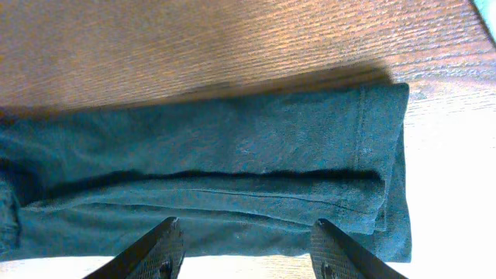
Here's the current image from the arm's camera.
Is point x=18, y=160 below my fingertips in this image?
No.
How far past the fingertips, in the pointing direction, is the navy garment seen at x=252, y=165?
Close to 3.0 in.
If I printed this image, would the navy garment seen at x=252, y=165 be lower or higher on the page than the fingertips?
The navy garment seen at x=252, y=165 is higher in the image.
